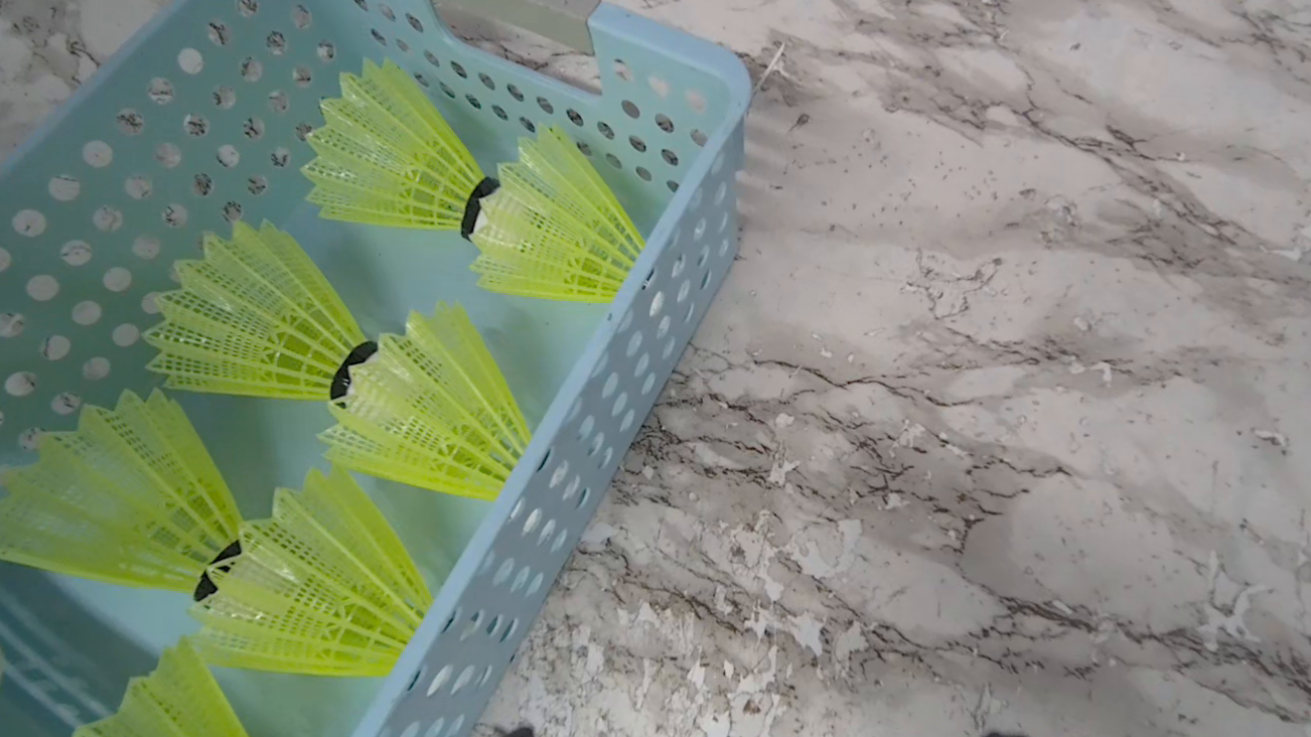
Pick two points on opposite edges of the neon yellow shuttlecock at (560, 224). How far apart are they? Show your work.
Physical size ≈ 5.1 cm
Opposite edges: (521, 294), (593, 168)
Size in the image = √((593 - 521)² + (294 - 168)²) = 145 px
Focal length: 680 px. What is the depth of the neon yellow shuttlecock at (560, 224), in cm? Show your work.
Distance = focal length · physical size / size in the image = 680 · 5.1 / 145 = 23.9 cm
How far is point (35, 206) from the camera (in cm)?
21.5
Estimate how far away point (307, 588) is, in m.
0.20
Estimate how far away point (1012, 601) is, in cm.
23.3
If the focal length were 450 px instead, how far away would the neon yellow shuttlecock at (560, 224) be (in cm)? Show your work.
Distance = focal length · physical size / size in the image = 450 · 5.1 / 145 = 15.8 cm
